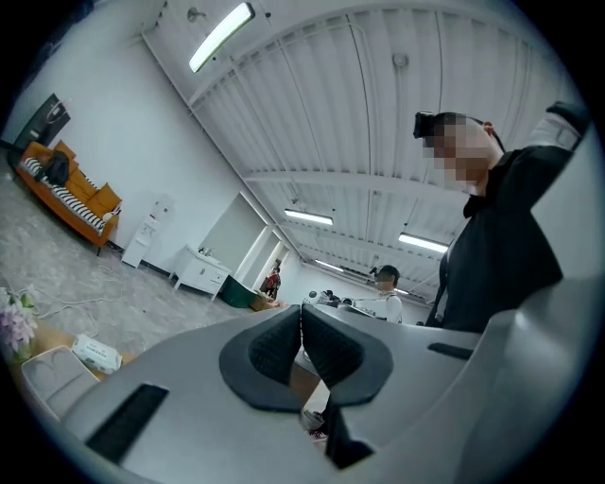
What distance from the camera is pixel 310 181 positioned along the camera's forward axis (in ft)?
7.462

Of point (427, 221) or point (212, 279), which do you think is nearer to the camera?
point (427, 221)

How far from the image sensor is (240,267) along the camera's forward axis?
4068 mm

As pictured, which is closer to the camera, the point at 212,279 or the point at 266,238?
the point at 212,279

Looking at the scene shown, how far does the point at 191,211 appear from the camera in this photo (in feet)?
8.180

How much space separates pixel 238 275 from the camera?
4.026 m

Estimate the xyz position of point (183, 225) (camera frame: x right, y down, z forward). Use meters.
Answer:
(-2.356, -0.264, 2.425)

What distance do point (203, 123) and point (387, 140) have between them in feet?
10.233

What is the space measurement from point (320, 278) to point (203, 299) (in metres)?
3.739

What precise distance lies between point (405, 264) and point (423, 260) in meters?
0.618

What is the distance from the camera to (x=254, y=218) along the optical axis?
411.1 centimetres

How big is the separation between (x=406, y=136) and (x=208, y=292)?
14.826ft

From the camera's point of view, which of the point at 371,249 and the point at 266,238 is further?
the point at 266,238

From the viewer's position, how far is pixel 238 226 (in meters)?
3.692

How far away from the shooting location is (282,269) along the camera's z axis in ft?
16.507

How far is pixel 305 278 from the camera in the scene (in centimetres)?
521.1

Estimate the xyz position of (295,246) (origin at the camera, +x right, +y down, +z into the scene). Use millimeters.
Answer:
(-203, 288, 5325)

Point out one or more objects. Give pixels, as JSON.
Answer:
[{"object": "open box", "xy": [53, 380]}]
